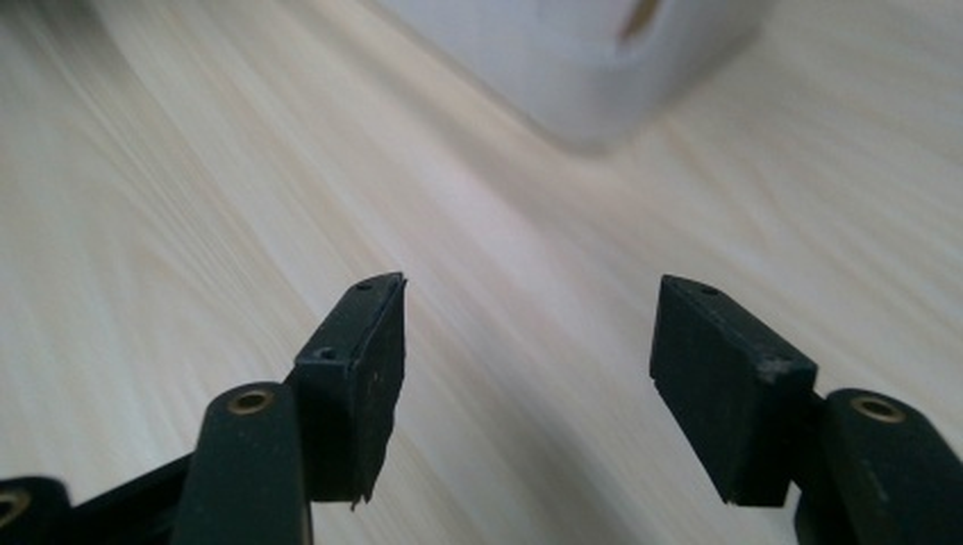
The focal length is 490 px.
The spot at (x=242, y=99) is 0.0 cm above the table.
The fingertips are 4.5 cm off the table.
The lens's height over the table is 15.0 cm.
